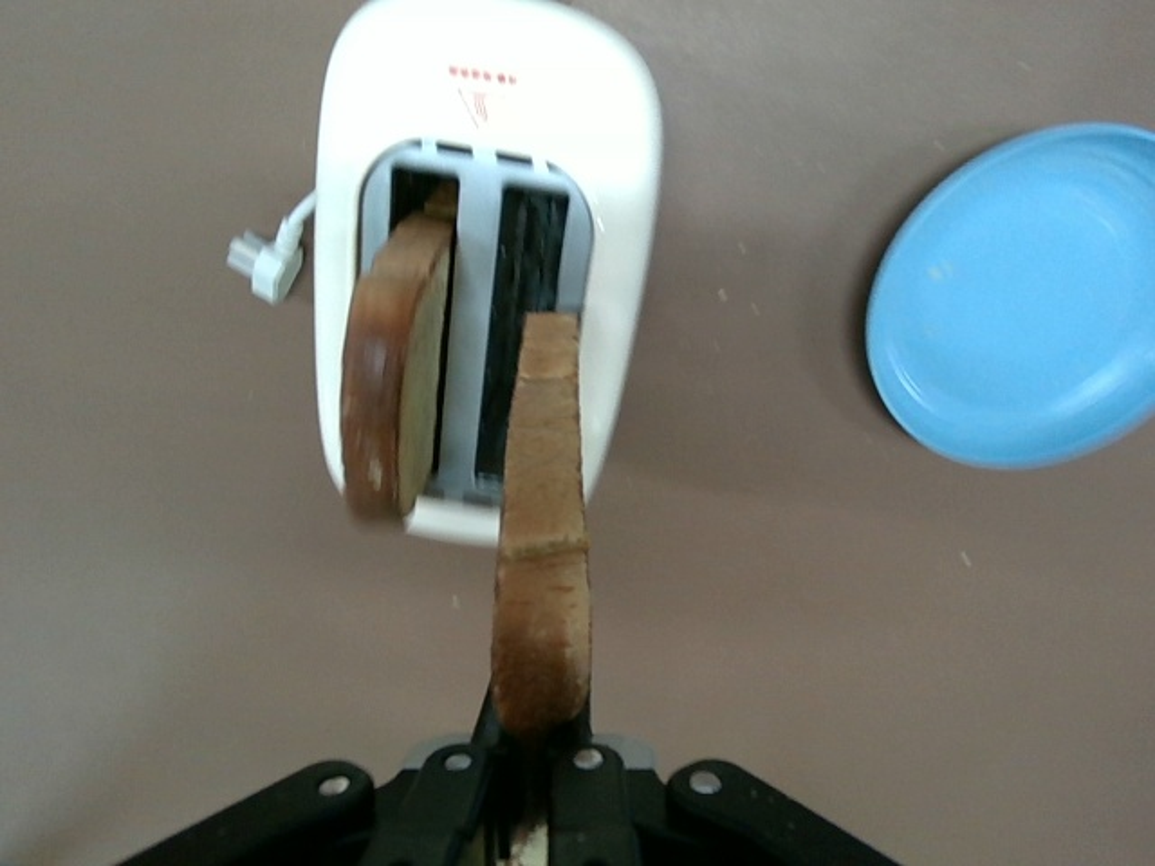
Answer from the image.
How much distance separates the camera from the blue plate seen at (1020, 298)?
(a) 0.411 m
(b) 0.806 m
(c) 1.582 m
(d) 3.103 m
a
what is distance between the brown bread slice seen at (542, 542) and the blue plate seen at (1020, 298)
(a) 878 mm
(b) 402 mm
b
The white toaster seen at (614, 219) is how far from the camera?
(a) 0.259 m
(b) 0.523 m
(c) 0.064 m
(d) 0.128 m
a
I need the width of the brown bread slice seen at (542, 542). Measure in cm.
1.6 cm.
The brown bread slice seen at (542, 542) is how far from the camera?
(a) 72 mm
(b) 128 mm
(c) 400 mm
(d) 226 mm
b
